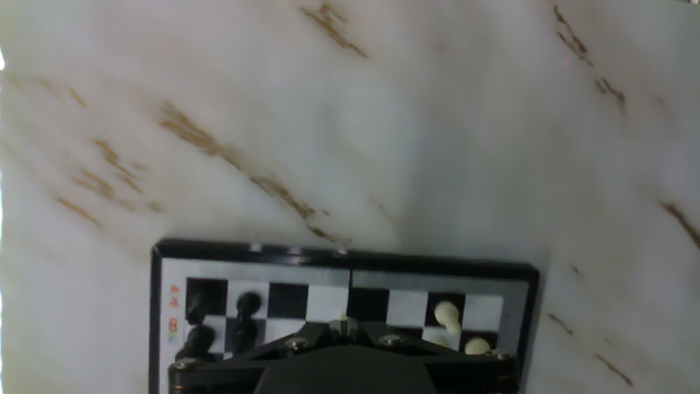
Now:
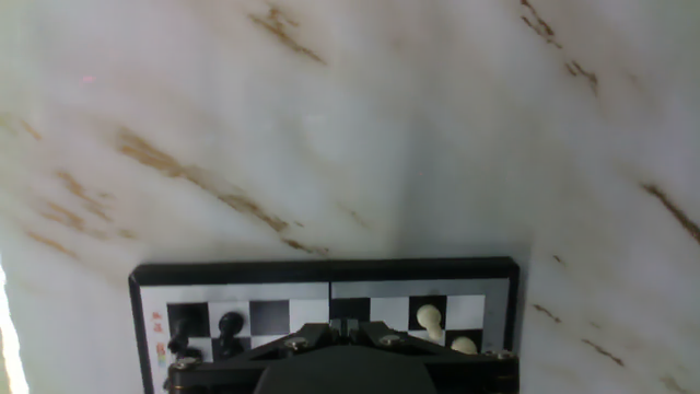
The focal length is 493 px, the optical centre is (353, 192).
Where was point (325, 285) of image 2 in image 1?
[346, 273]
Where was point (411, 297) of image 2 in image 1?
[430, 292]
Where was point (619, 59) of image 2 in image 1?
[644, 77]
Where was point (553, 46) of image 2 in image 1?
[585, 63]
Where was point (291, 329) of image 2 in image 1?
[307, 316]
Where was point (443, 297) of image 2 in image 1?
[462, 295]
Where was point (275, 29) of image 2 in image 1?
[324, 23]
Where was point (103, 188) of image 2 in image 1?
[138, 159]
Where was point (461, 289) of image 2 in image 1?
[479, 289]
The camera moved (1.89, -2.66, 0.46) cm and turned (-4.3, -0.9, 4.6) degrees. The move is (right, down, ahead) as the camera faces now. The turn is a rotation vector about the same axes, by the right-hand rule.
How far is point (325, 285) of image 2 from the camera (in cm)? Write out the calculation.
Match in image 1: (346, 273)
Lens distortion: small
Corrected for the turn = (346, 273) rotated by (4.3, 0.9, -4.6) degrees = (359, 235)
Shift in y = 235 - 285 = -50 px
Pixels from centre = 235 - 192 = 43 px
Depth = (focal length * move down - pixels from centre * move ahead) / shift = (493 * (-2.66) - 43 * 0.46) / (-50) = (-1311.38 - 19.78) / (-50) = -1331.16 / (-50) = 26.6 cm
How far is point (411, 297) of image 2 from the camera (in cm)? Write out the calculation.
Match in image 1: (430, 292)
Lens distortion: small
Corrected for the turn = (430, 292) rotated by (4.3, 0.9, -4.6) degrees = (443, 248)
Shift in y = 248 - 297 = -49 px
Pixels from centre = 248 - 192 = 56 px
Depth = (focal length * move down - pixels from centre * move ahead) / shift = (493 * (-2.66) - 56 * 0.46) / (-49) = (-1311.38 - 25.76) / (-49) = -1337.14 / (-49) = 27.3 cm
